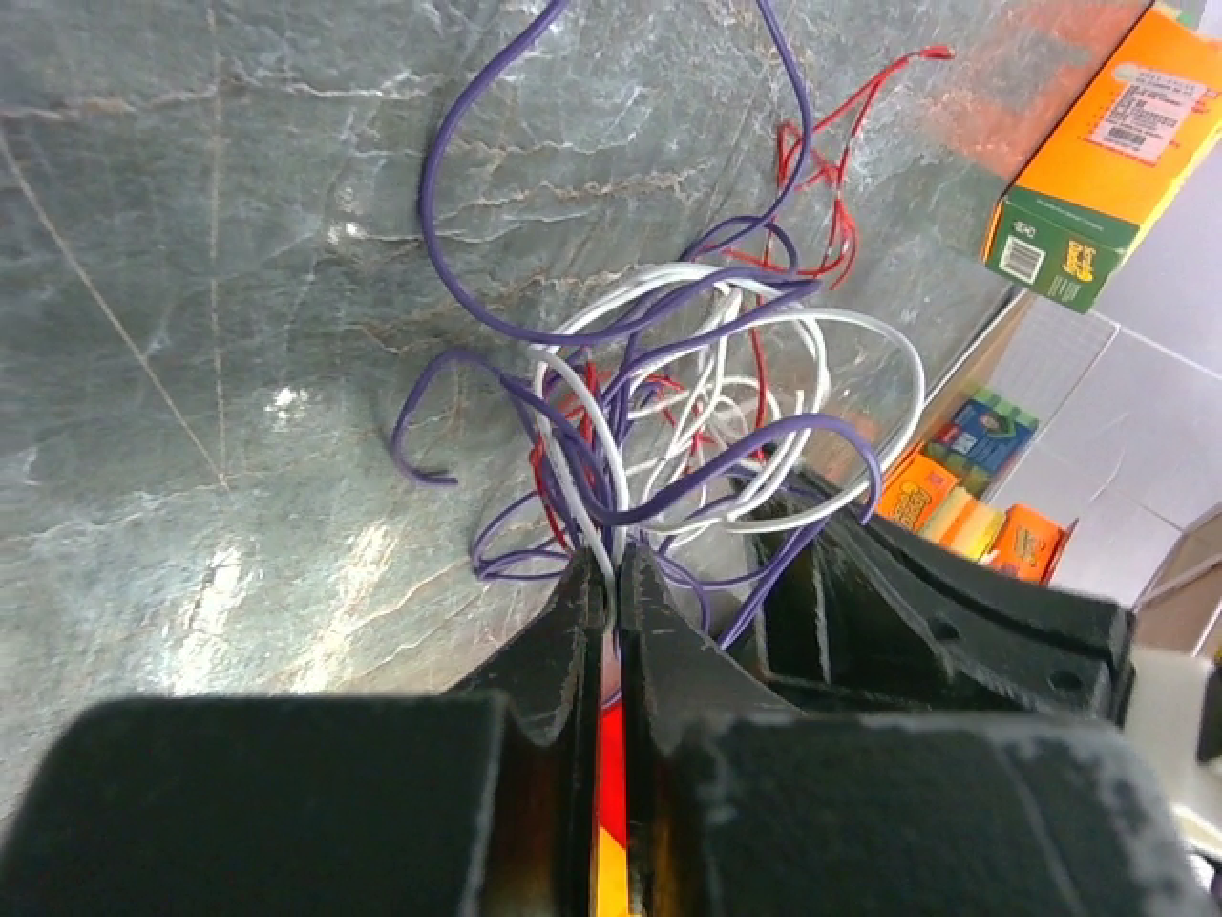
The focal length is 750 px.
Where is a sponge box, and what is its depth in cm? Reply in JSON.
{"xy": [1135, 134], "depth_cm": 39.1}
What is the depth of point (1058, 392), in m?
0.730
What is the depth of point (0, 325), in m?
0.085
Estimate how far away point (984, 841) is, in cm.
3.0
